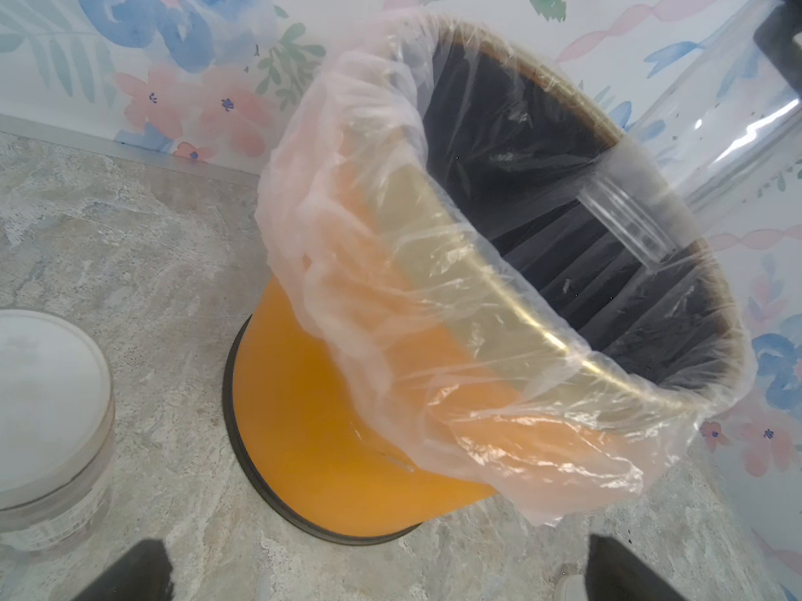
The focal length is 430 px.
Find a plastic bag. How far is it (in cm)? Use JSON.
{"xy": [541, 364], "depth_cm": 14.2}
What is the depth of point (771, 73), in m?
0.167
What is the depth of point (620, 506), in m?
0.498
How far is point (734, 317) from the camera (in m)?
0.222
